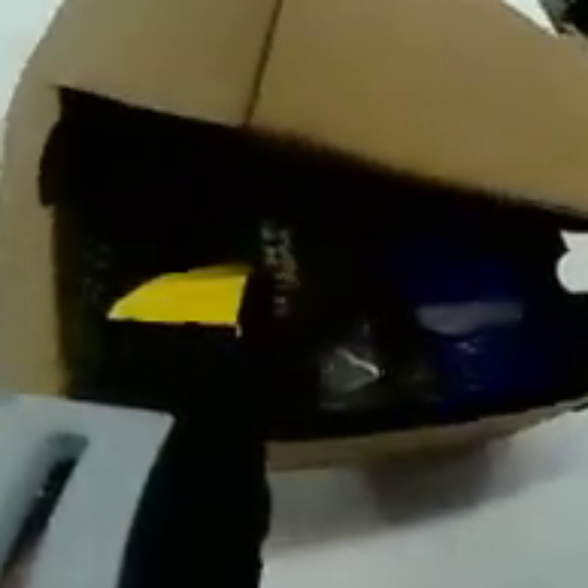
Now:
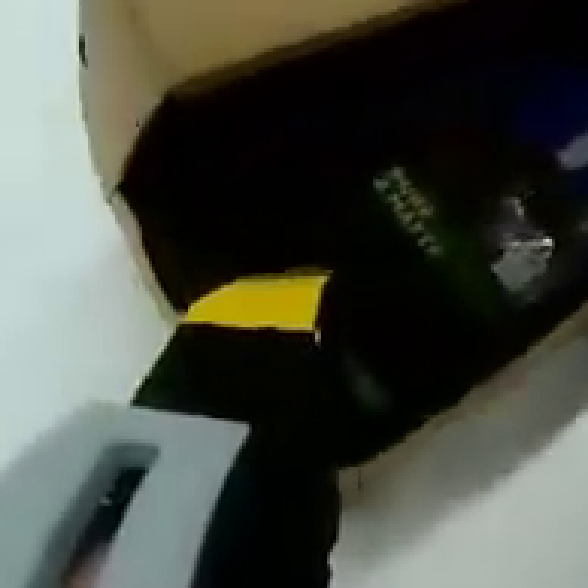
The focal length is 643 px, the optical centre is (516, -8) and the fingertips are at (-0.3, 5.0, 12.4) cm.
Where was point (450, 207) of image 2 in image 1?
[310, 290]
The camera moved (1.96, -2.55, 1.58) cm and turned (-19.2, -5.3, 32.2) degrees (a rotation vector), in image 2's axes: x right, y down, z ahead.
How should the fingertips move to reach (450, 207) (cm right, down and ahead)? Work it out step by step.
Same point in image 1: (310, 290)
Lens distortion: too large to triangulate
Depth by eye: about 23.6 cm
Right of the camera: about -2.5 cm
Down from the camera: about 8.2 cm
From the fingertips = (right, down, depth) - fingertips = (-2.5, 8.2, 23.6) - (-0.3, 5.0, 12.4) = (-2.2, 3.2, 11.2) cm
Is that point where the fingertips would close? no
